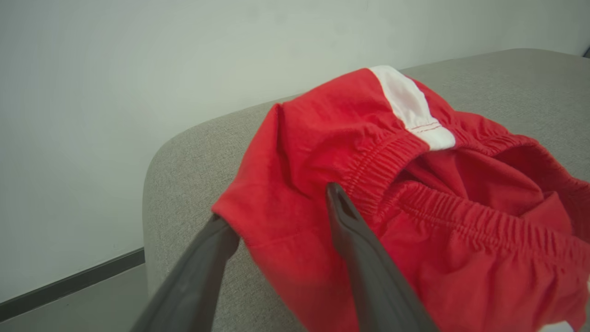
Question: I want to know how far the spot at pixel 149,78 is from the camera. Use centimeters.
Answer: It's about 31.2 centimeters away.

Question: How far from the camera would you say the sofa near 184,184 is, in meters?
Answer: That's 0.190 meters.

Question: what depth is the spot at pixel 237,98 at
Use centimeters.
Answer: I'd say 38.2 centimeters.

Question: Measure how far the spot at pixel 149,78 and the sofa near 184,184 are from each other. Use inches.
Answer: Straight line: 8.9 inches.

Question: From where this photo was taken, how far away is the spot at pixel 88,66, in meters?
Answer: The camera is 0.272 meters from the spot at pixel 88,66.

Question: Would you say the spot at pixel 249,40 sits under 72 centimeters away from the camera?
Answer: Yes

